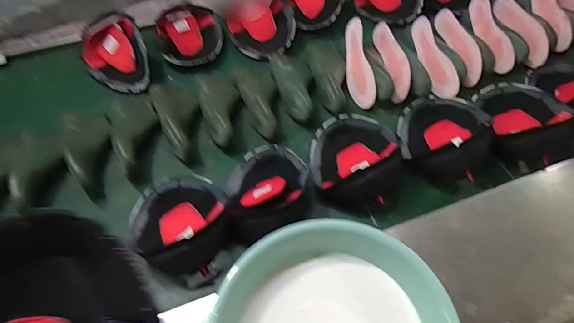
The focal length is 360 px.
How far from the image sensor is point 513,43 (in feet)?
2.815

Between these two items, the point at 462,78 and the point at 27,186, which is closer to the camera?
the point at 27,186

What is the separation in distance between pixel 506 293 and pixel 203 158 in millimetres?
599

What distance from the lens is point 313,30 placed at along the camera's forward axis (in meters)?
0.953

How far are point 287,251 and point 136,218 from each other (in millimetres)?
298

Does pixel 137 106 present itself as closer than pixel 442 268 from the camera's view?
No

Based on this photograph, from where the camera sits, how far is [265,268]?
50.3 centimetres

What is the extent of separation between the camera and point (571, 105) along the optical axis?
2.386 ft

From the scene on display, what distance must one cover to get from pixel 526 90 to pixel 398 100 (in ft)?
0.904

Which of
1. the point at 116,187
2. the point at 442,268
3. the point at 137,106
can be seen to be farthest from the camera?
the point at 137,106

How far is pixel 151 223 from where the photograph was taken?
642 mm

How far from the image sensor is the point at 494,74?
871 mm

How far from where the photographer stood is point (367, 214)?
26.29 inches

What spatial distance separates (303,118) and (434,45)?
367mm

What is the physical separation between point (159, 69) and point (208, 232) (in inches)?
19.37

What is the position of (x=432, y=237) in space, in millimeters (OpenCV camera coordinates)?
(255, 134, 616)

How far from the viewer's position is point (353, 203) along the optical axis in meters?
0.667

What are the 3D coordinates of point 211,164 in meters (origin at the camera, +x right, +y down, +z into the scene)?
(-0.151, 0.007, 0.742)

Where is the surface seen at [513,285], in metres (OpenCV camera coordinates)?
(0.374, 0.206, 0.574)

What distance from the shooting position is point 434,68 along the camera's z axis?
2.771 feet

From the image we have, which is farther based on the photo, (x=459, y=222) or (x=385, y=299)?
(x=459, y=222)

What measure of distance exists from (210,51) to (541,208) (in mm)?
816

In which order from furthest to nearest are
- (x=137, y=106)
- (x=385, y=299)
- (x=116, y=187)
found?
(x=137, y=106), (x=116, y=187), (x=385, y=299)
